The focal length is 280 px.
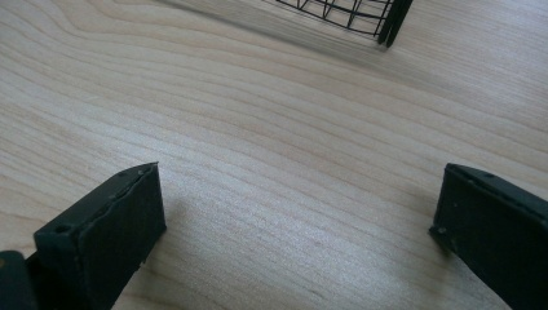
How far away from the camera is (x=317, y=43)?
137 millimetres

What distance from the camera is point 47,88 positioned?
0.404 feet

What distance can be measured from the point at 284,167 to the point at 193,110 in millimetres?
46

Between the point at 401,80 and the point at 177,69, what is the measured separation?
0.10 metres

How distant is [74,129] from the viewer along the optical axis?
0.11 m

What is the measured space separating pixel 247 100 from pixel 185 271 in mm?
70

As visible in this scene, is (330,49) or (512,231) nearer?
(512,231)

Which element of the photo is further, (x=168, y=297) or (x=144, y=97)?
(x=144, y=97)

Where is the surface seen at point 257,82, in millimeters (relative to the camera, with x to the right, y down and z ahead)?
(-7, -32, 125)

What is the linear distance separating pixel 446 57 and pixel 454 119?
0.04 meters

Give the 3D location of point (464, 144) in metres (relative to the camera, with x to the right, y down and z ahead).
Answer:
(0.076, -0.004, 0.111)

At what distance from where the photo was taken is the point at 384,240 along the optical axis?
9.4 centimetres

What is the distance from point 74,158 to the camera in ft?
0.35

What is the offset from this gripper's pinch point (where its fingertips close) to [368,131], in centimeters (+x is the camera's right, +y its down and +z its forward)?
(3.0, -1.6, 0.1)

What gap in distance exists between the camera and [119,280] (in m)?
0.06

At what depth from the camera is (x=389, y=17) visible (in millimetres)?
123

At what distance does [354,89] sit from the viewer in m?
0.12

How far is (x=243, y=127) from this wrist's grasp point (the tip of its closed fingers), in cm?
2.7

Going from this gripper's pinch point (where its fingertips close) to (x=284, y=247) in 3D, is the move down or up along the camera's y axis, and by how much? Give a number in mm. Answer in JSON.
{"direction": "down", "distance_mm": 24}

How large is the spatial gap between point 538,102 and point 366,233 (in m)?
0.10

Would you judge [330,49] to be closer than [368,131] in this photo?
No

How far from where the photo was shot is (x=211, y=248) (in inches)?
3.63

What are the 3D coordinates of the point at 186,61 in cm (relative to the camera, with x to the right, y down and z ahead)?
(-4.1, -4.4, 13.1)

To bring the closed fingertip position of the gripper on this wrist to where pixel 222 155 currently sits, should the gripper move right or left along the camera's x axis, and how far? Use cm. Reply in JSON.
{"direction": "left", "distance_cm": 2.8}

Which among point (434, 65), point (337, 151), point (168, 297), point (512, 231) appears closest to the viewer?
point (512, 231)

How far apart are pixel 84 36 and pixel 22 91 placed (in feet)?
0.13

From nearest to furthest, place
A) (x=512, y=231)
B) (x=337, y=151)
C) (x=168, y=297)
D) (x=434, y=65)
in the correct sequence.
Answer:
(x=512, y=231)
(x=168, y=297)
(x=337, y=151)
(x=434, y=65)
